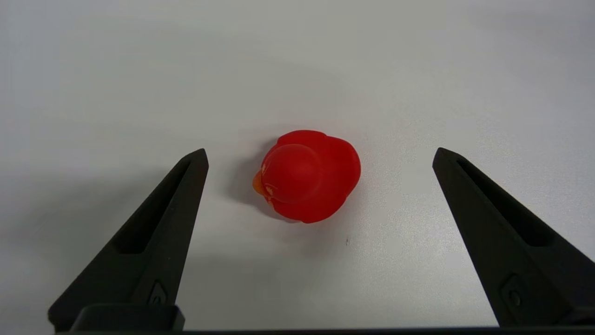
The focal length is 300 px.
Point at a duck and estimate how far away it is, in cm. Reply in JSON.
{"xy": [307, 178], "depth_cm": 13.0}
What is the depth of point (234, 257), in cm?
15.7
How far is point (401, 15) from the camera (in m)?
0.19
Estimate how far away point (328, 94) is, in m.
0.18
